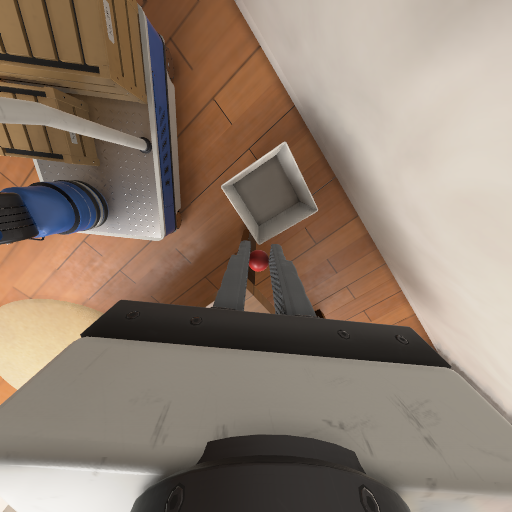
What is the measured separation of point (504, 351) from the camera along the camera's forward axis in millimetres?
688

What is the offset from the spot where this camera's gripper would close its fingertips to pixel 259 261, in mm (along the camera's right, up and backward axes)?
(-1, -11, 6)

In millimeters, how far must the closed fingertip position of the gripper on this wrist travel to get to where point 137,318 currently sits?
152

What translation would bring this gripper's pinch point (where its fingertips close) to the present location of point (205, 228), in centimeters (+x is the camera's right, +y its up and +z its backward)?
(-32.9, 17.2, -94.7)

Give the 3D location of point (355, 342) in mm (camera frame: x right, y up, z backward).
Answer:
(38, -33, -69)

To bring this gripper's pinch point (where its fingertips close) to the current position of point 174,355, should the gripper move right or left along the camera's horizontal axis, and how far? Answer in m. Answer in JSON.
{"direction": "left", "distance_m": 0.029}

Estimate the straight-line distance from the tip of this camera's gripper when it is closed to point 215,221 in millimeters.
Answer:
988

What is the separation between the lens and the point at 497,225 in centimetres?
40.2

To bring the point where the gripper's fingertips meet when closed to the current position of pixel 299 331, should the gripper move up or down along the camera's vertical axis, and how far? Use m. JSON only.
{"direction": "down", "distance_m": 0.034}

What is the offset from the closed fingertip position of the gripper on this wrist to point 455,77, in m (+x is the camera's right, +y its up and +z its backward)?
(0.333, 0.297, -0.096)

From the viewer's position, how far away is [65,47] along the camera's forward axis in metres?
0.49

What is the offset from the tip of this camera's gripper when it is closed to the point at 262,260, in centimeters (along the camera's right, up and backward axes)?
(0.3, -1.0, 0.5)

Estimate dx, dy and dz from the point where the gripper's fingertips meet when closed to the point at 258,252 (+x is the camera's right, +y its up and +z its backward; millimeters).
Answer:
(-2, -1, 2)

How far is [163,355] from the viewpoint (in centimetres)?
5.4

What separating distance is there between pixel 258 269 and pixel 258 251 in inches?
0.82

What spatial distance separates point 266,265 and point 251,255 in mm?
21

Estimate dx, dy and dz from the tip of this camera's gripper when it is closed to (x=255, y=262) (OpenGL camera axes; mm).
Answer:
(-5, -12, 5)

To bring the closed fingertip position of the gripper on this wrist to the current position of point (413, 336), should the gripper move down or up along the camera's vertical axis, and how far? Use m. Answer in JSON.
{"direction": "down", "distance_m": 0.038}

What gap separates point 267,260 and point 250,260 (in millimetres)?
20

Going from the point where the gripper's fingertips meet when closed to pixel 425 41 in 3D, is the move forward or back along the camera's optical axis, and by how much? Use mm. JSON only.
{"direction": "forward", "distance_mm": 100}
